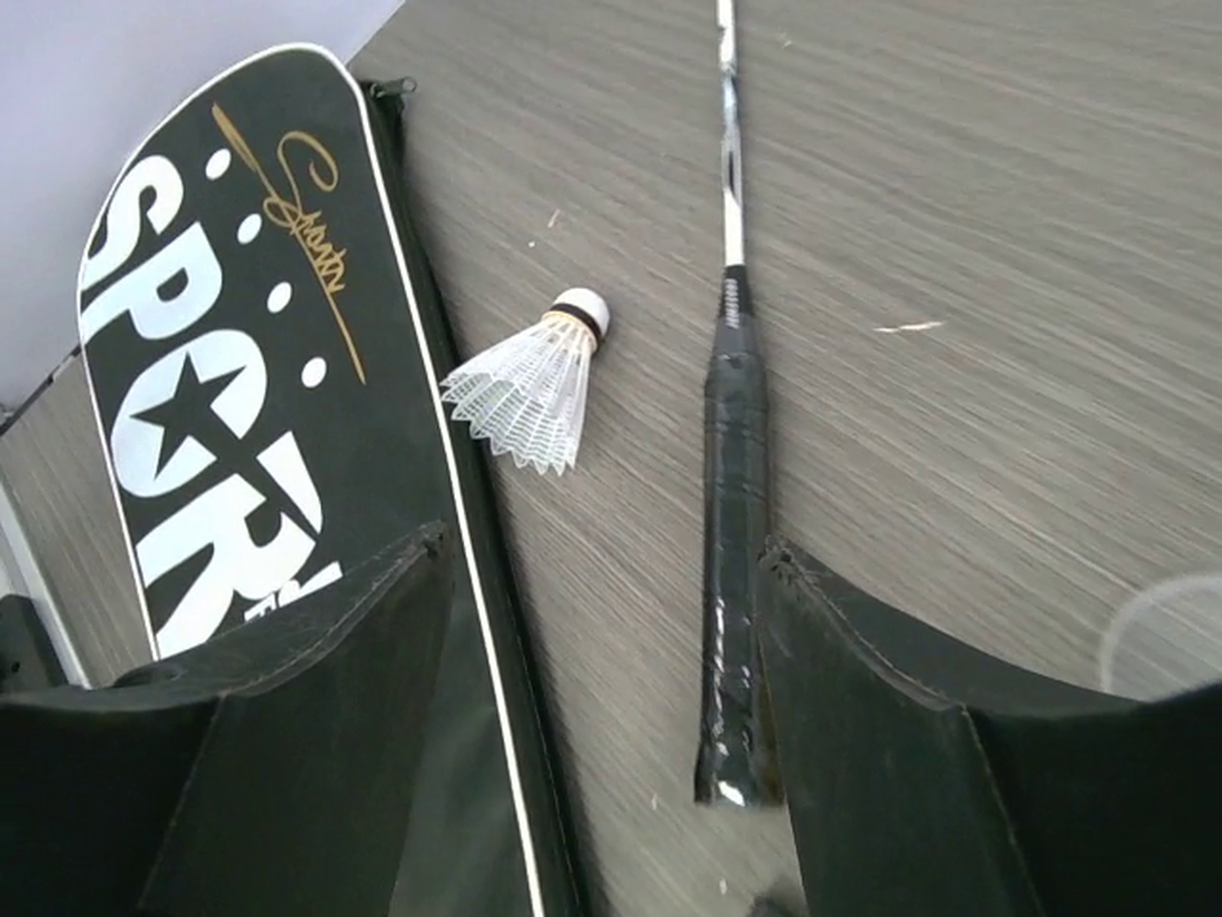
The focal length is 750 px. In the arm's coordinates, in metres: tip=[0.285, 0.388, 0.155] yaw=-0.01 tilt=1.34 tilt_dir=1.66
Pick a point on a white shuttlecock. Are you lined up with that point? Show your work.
White shuttlecock: at (520, 392)
Going straight down, the gripper lands at: (735, 654)
Error right in the picture ≈ -0.079 m
Error up in the picture ≈ 0.108 m
Picture right, in the arm's axes = (cos(yaw), sin(yaw)) = (cos(-0.01), sin(-0.01)) = (1.000, -0.010)
Picture up, in the arm's axes = (-sin(yaw), cos(yaw)) = (0.010, 1.000)
Move = error right × picture right + error up × picture up = -0.079 × (1.000, -0.010) + 0.108 × (0.010, 1.000) = (-0.078, 0.109) m
Goal = tip + move = (0.285, 0.388) + (-0.078, 0.109) = (0.207, 0.497) m
Length of the move = √((-0.078)² + 0.109²) = 0.134 m
Lined up (within 0.02 m)? 0.134 ≥ 0.02, so no
